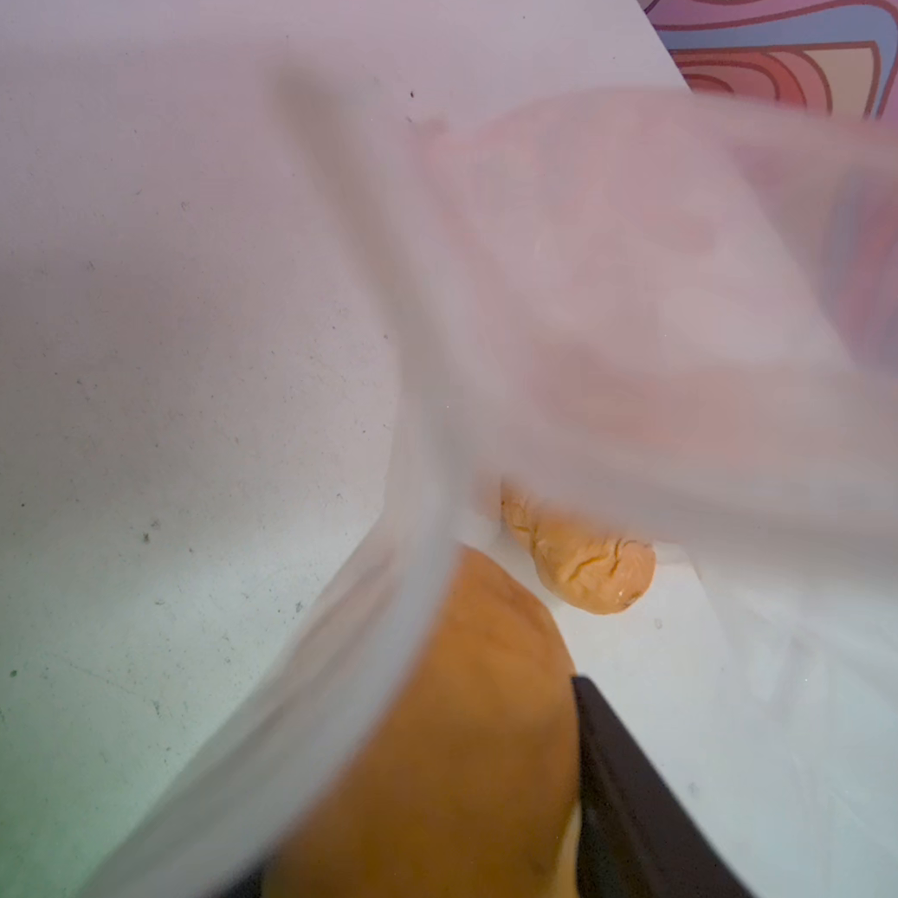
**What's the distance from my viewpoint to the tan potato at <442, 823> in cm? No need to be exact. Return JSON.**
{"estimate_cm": 7}

